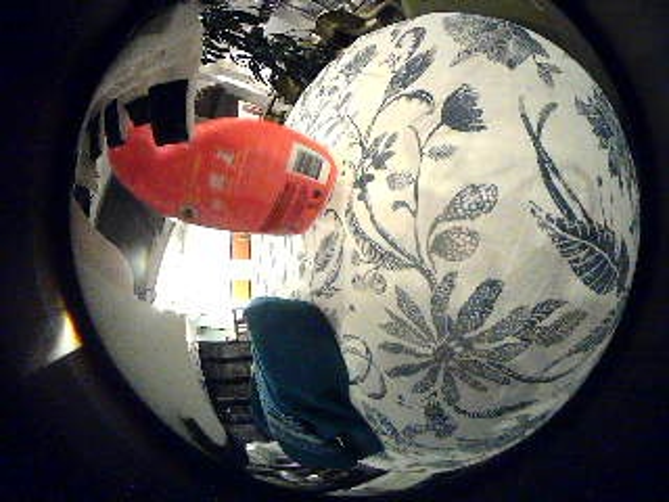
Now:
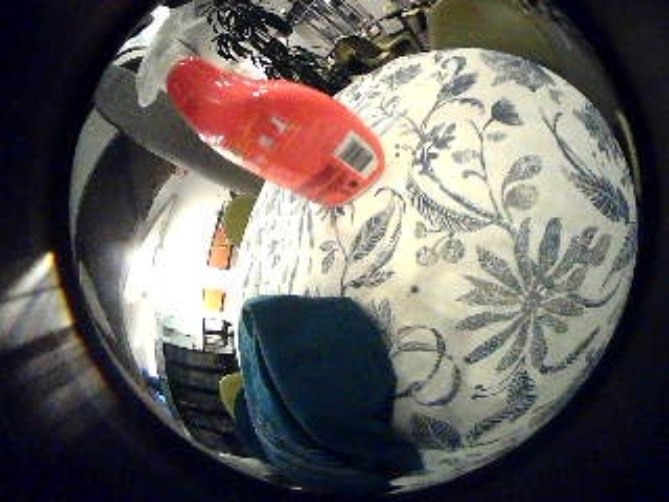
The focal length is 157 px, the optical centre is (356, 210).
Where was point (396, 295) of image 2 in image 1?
[340, 308]
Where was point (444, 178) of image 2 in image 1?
[375, 208]
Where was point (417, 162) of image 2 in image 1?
[356, 184]
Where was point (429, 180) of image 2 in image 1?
[363, 208]
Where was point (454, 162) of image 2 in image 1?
[388, 187]
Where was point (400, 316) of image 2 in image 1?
[344, 325]
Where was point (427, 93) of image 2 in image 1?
[377, 86]
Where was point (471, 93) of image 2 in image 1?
[422, 82]
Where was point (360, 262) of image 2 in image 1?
[320, 275]
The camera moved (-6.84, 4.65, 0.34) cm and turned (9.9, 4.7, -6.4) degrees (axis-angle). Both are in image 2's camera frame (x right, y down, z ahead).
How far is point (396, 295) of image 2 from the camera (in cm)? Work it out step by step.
In image 1: (340, 308)
Lens distortion: too large to triangulate
Depth ≈ 11.2 cm
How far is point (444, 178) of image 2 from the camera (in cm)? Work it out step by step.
In image 1: (375, 208)
Lens distortion: too large to triangulate
Depth ≈ 11.9 cm
